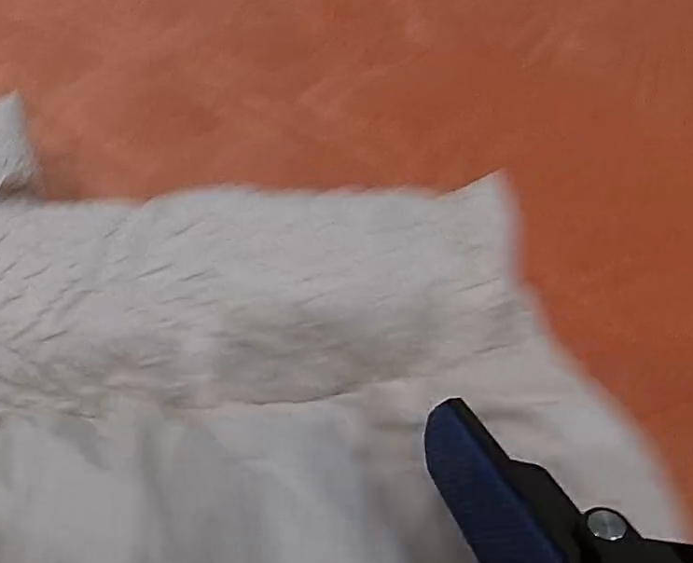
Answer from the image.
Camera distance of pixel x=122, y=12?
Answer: 331mm.
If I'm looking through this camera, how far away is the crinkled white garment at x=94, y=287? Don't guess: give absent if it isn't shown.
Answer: 120mm.
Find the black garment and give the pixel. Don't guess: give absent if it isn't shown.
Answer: absent
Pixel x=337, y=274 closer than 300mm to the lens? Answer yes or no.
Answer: Yes.
